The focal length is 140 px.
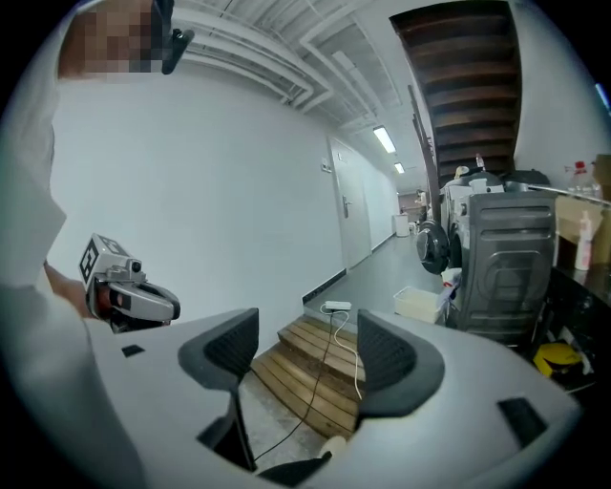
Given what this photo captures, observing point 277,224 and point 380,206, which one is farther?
point 380,206

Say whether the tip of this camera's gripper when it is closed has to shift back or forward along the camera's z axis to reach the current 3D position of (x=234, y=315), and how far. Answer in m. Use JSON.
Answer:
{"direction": "back", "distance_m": 0.035}

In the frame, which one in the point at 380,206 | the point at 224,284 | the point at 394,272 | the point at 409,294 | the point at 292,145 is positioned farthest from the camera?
the point at 380,206

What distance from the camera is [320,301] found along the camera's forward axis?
1.403 metres

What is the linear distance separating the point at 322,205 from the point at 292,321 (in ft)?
4.303

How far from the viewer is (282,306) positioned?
3.968 ft

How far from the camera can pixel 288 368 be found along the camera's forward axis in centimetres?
83.5

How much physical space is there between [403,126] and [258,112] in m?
2.897

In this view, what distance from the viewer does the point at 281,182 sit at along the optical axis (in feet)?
4.113

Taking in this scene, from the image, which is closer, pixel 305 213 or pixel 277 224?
pixel 277 224

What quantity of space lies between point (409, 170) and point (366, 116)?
3.746 m

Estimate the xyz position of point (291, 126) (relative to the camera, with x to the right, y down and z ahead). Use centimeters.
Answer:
(-16.7, -128.3, 135.6)

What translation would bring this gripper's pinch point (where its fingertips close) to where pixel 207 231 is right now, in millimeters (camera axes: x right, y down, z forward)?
(-633, -112, 713)

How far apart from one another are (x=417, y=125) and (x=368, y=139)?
4.724 feet

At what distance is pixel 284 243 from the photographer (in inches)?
49.52

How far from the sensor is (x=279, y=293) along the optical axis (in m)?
1.197

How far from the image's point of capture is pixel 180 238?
0.701m

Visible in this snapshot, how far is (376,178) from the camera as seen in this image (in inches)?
134.19

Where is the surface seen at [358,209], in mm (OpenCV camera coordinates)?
(924, -552, 2433)

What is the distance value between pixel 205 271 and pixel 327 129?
241.2 cm

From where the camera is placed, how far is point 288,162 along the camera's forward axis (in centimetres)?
132.1

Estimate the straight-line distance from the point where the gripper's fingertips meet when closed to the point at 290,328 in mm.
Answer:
1301

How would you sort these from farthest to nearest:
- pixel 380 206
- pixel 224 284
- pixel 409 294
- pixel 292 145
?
pixel 380 206
pixel 292 145
pixel 409 294
pixel 224 284

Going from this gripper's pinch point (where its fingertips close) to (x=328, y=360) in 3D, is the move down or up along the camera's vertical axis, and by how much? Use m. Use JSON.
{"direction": "down", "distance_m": 0.736}

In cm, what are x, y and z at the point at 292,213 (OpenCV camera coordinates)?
(-13.2, -25.9, 134.1)

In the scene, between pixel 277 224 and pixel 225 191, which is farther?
pixel 277 224

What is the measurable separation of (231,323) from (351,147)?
3165mm
